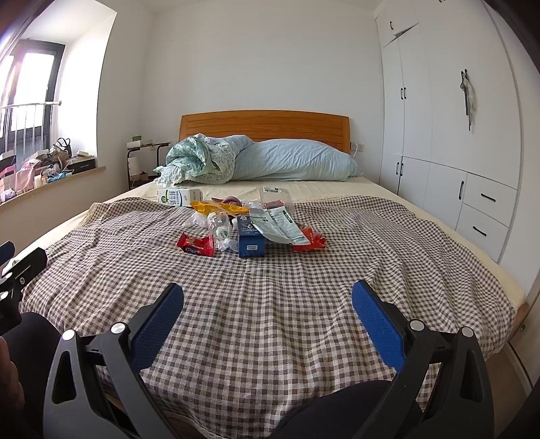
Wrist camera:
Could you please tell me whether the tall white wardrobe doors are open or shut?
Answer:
The tall white wardrobe doors are shut.
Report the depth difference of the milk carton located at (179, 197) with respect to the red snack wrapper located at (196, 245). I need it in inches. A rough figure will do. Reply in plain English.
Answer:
12 inches, approximately.
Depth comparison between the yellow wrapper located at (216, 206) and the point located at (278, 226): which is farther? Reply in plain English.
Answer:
It would be the yellow wrapper.
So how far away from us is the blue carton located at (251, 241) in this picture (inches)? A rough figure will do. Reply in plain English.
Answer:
I'd estimate 18 inches.
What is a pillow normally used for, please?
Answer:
Resting your head on
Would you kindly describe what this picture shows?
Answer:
A bedroom with a wooden-headboard bed covered in a checked sheet, a small pile of packets and other items in the middle of it, white wardrobes to the right, and black and blue gripper parts at the near edge.
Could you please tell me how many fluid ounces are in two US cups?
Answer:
There are 16 US fluid ounces in two US cups.
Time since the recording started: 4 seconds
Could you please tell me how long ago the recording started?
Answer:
4 seconds ago
